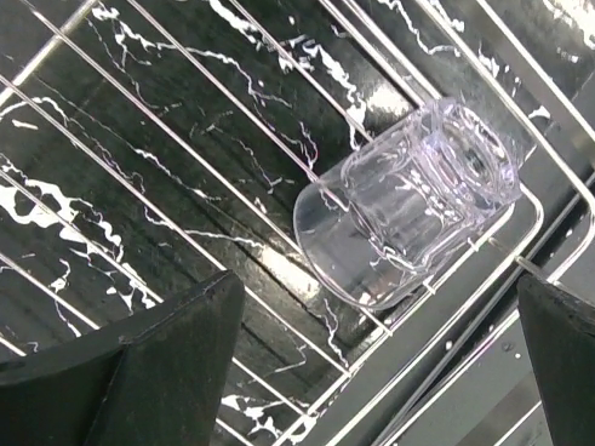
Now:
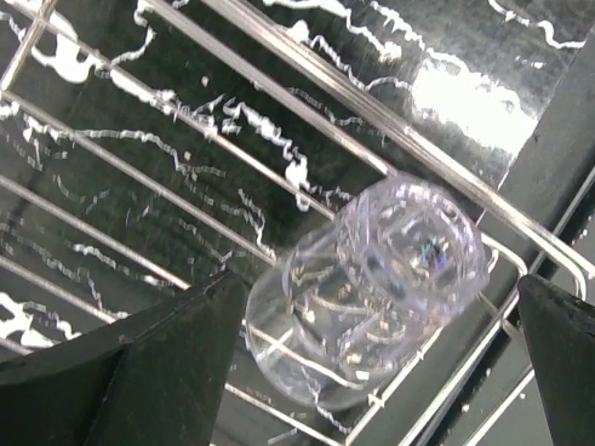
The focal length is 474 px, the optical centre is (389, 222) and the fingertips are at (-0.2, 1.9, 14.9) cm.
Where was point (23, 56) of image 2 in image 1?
out of view
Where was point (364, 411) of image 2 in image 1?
[372, 341]
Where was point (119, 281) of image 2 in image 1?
[170, 190]
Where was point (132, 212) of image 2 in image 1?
[198, 127]
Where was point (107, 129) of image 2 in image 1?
[193, 47]
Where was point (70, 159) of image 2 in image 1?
[153, 68]
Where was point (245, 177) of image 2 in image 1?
[309, 111]
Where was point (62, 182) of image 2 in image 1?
[139, 88]
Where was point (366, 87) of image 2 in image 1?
[429, 51]
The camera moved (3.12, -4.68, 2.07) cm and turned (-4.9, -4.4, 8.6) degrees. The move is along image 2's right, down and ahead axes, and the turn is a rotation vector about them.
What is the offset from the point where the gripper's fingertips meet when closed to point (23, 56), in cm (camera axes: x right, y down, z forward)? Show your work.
Same point in image 1: out of view, so can't triangulate
Estimated depth ≈ 18.5 cm
Right of the camera ≈ -14.5 cm
Down from the camera ≈ -6.6 cm
From the fingertips = (right, down, depth) − fingertips = (-14.5, -6.6, 18.5) − (-0.2, 1.9, 14.9) = (-14.3, -8.5, 3.6) cm
Between the fingers? no
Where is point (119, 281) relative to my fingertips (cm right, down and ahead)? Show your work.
Same point in image 1: (170, 190)
Lens distortion: small
Without the rotation = (170, 190) rotated by (4.9, 4.4, -8.6) degrees = (206, 181)
Disparity in y = 181 − 281 = -100 px
Pixels from centre = 181 − 222 = -41 px
Depth = (focal length × move down − pixels from centre × move ahead) / disparity = (474 × (-4.68) − (-41) × 2.07) / (-100) = (-2218.32 − (-84.87)) / (-100) = -2133.45 / (-100) = 21.3 cm
Right of the camera = (x − centre x) × depth / focal length = (119 − 389) × 21.3 / 474 = -12.1 cm
Down from the camera = (y − centre y) × depth / focal length = (281 − 222) × 21.3 / 474 = 2.7 cm
From the fingertips = (right, down, depth) − fingertips = (-12.1, 2.7, 21.3) − (-0.2, 1.9, 14.9) = (-11.9, 0.8, 6.4) cm
Between the fingers? no
